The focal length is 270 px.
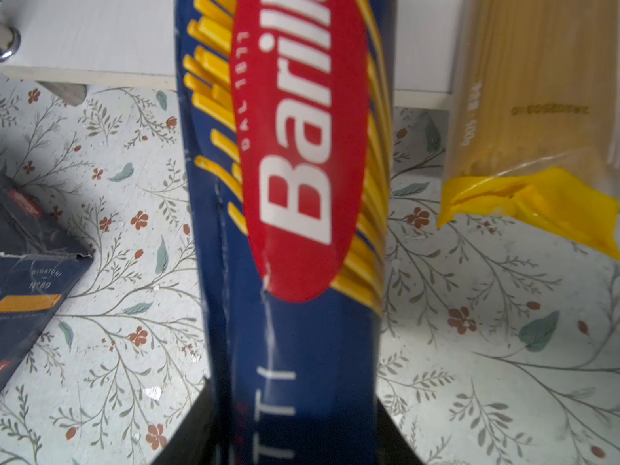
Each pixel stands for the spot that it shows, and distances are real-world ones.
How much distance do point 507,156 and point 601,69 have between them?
2.00 inches

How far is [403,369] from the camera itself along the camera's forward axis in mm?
203

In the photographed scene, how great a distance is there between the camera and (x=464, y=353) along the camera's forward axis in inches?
7.94

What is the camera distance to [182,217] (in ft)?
0.761

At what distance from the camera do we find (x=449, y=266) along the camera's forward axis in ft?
0.692

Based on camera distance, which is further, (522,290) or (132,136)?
(132,136)

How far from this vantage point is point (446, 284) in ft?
0.686

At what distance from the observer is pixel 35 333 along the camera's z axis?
8.48 inches

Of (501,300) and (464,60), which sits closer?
(464,60)

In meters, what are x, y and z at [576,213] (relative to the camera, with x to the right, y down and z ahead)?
(0.119, -0.008, 0.130)

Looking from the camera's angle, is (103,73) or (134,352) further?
(134,352)

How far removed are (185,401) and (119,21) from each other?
284 mm

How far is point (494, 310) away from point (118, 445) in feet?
1.010

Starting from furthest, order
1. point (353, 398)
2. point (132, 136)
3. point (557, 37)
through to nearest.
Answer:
point (132, 136)
point (557, 37)
point (353, 398)

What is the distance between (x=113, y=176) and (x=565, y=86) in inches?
12.84

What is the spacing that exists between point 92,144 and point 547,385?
0.423 meters

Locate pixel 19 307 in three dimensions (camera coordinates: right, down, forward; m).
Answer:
(-0.225, 0.054, 0.189)

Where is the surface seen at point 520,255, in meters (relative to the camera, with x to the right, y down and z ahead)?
(0.154, 0.015, 0.209)

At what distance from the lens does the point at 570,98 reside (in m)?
0.122

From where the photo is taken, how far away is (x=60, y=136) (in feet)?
0.836

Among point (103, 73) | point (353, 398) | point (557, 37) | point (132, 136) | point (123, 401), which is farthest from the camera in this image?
point (132, 136)

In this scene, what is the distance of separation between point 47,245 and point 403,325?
0.288 m

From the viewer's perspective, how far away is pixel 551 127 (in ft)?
0.401
